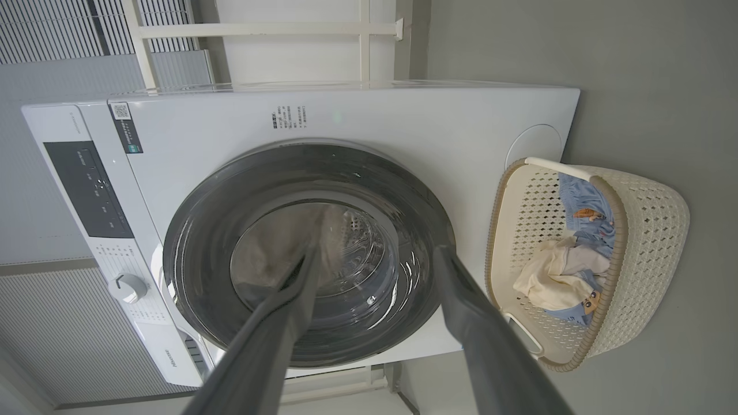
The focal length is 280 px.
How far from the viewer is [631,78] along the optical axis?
14.69 inches

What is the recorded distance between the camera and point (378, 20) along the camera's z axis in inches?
44.02

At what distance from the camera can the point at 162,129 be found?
1.196 ft

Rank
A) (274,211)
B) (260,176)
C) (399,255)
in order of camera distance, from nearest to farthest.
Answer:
(260,176) → (274,211) → (399,255)

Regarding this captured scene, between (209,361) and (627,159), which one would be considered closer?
(627,159)

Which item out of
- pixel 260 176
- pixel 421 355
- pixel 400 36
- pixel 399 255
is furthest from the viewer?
pixel 400 36

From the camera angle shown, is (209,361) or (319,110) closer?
(319,110)

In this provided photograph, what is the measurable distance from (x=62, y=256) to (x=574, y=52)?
2.17 meters

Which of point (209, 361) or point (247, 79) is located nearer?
point (209, 361)

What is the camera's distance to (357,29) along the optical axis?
3.469ft

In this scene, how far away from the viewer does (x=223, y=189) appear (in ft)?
1.23

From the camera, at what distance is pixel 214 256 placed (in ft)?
1.43

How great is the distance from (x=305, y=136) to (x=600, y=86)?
0.45 m

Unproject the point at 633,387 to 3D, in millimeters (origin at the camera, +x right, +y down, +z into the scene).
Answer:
(394, 266, 402)

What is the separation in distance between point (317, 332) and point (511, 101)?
1.762ft

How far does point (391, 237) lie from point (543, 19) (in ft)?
1.63

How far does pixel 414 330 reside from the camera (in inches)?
22.17

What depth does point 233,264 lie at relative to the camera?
0.47 m

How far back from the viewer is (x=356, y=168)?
0.38 metres

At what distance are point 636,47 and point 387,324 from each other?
1.904ft

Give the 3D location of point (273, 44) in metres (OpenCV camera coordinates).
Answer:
(-0.364, -0.635, 1.084)

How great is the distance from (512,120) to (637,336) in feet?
1.19

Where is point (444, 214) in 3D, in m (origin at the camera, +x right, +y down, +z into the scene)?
(0.116, 0.009, 0.432)
